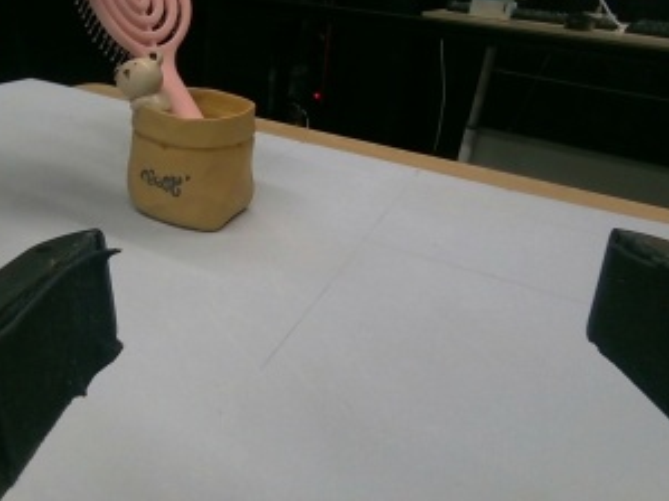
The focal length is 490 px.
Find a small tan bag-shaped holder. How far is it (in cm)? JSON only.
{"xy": [191, 182], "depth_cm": 29.9}
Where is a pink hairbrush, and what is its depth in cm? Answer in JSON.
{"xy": [137, 16], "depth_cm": 30.6}
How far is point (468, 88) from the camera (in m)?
1.602
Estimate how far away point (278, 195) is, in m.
0.375
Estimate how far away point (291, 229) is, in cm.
33.0
